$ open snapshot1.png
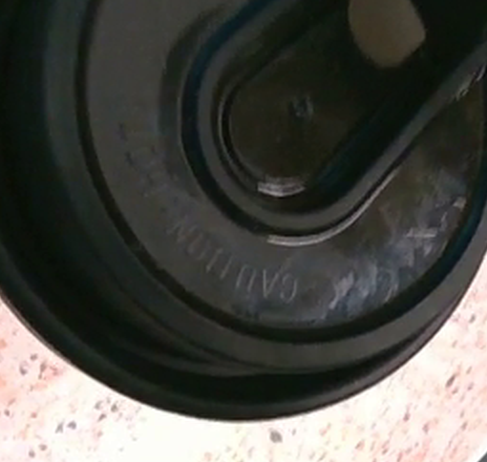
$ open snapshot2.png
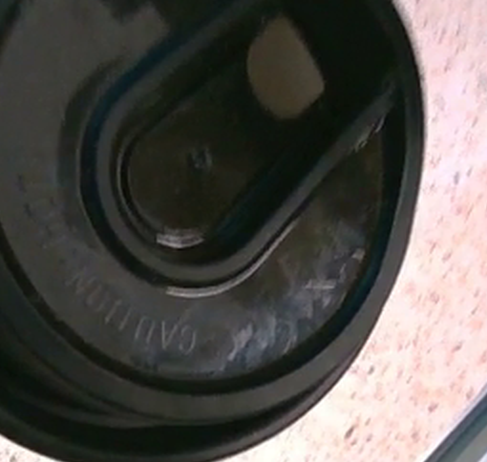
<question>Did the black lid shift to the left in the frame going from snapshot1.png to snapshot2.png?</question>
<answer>yes</answer>
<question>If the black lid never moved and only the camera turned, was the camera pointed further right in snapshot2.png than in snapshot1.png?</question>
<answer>yes</answer>
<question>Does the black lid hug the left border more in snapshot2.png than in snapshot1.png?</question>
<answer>yes</answer>
